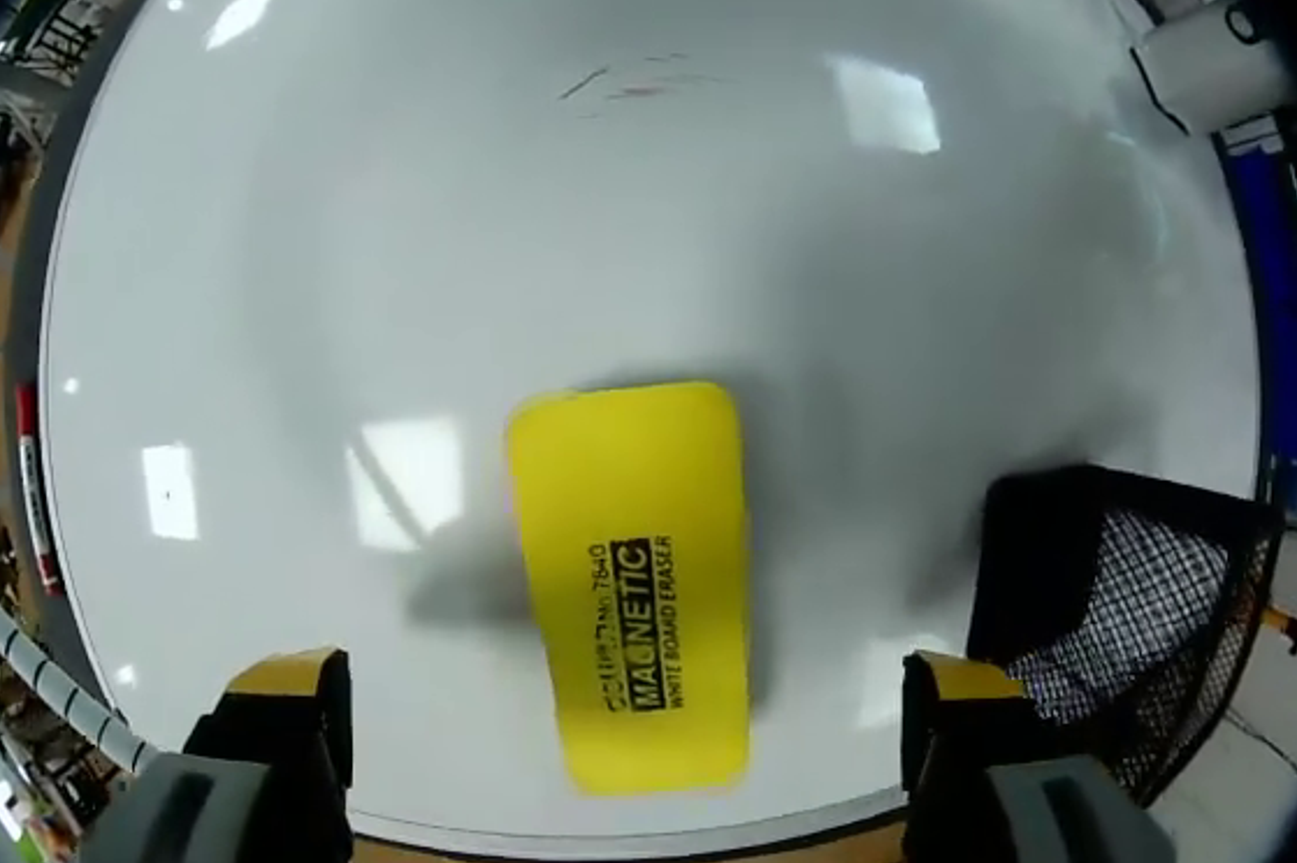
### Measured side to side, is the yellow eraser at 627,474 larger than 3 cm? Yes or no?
Yes.

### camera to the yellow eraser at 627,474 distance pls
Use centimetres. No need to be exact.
10 cm.

